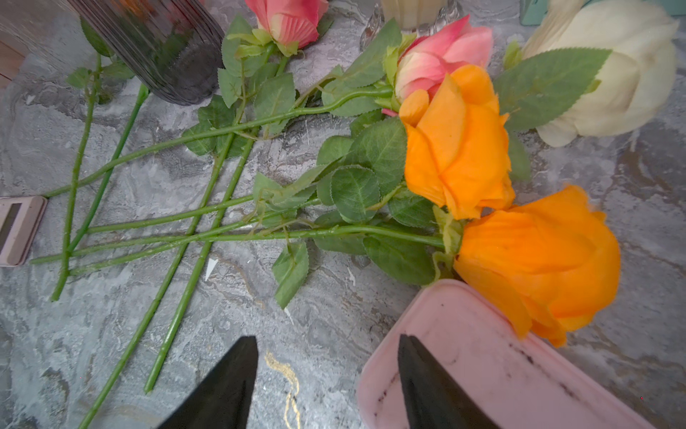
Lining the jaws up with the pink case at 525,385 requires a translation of nine centimetres right and three centimetres down.
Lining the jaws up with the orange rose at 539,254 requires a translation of nine centimetres right and three centimetres up.
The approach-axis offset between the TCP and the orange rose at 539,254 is two centimetres.
